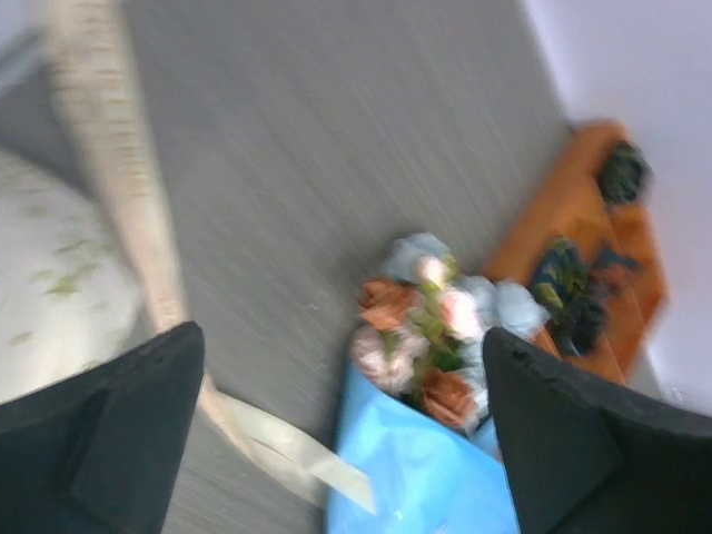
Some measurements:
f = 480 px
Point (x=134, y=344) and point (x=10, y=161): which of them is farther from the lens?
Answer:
point (x=134, y=344)
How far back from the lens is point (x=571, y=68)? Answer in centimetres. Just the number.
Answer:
55.5
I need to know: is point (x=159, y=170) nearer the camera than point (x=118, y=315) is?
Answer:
Nope
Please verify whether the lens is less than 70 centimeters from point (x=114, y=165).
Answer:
Yep
